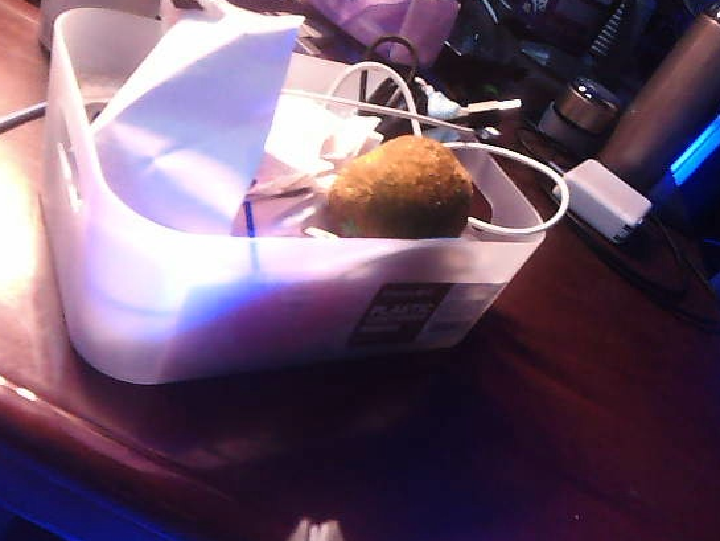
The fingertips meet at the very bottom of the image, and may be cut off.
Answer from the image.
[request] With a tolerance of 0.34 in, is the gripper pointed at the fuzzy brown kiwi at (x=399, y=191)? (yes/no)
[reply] no
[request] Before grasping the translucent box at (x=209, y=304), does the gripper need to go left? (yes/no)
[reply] yes
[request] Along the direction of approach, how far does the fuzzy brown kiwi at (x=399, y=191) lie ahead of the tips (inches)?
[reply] about 7.3 in
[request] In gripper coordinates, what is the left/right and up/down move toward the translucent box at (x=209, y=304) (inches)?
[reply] 2.2 in to the left, 1.4 in down
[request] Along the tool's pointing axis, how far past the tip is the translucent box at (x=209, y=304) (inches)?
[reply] about 5.1 in
